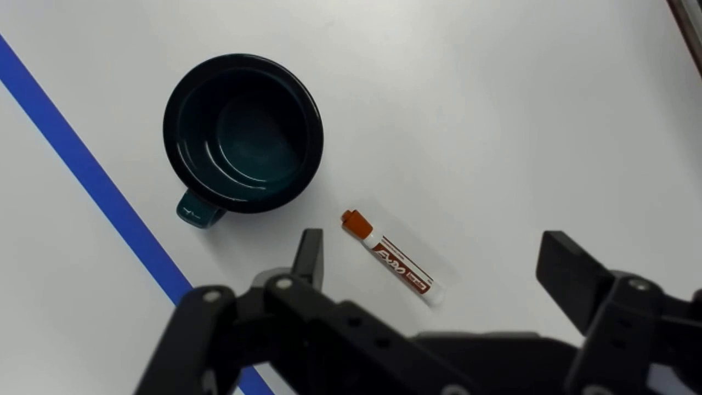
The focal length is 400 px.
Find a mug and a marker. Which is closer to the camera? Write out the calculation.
Mug: pixel (242, 121), depth ≈ 33.5 cm
Marker: pixel (430, 289), depth ≈ 38.2 cm
Compare the depths: 33.5 < 38.2
Closer: mug
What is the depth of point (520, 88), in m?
0.36
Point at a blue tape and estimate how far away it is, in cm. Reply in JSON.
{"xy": [23, 86], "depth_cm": 33.9}
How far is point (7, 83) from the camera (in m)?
0.34
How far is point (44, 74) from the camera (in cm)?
33.8
